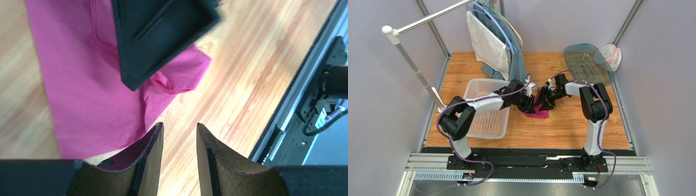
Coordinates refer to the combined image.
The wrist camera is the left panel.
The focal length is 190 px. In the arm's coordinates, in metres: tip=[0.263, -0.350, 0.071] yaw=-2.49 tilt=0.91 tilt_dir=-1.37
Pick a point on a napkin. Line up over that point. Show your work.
Napkin: at (81, 85)
Going straight down, the gripper lands at: (154, 118)
Gap right in the picture: about -0.068 m
Gap up in the picture: about 0.034 m
Picture right, in the arm's axes = (cos(yaw), sin(yaw)) = (cos(-2.49), sin(-2.49)) = (-0.795, -0.606)
Picture up, in the arm's axes = (-sin(yaw), cos(yaw)) = (0.606, -0.795)
Move = gap right * picture right + gap up * picture up = -0.068 * (-0.795, -0.606) + 0.034 * (0.606, -0.795) = (0.075, 0.014) m
Target = tip + move = (0.263, -0.350) + (0.075, 0.014) = (0.338, -0.336) m
Length of the move = sqrt(0.075^2 + 0.014^2) = 0.076 m
Lined up already (within 0.02 m)? 0.076 >= 0.02, so no
